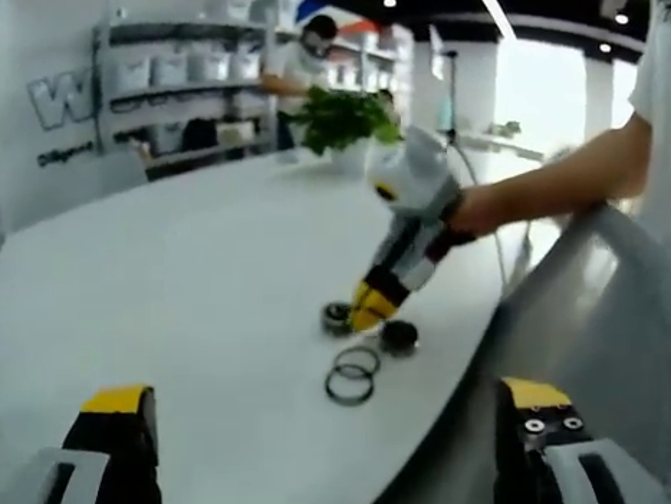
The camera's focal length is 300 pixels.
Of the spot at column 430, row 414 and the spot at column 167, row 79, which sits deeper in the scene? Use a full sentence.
Comparing how far the spot at column 430, row 414 and the spot at column 167, row 79 are from the camera, the farther is the spot at column 167, row 79.

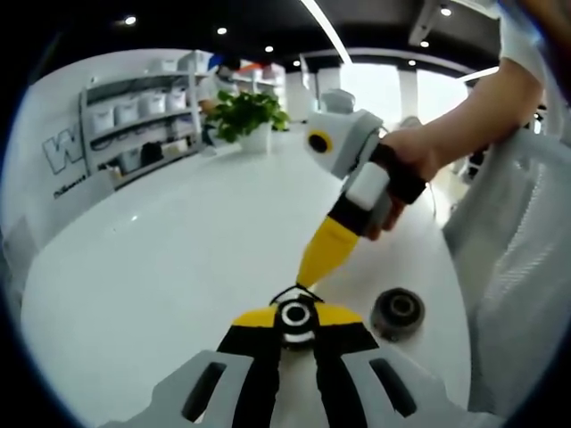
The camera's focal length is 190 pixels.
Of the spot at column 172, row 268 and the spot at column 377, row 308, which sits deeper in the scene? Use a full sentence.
Comparing how far the spot at column 172, row 268 and the spot at column 377, row 308 are from the camera, the farther is the spot at column 172, row 268.

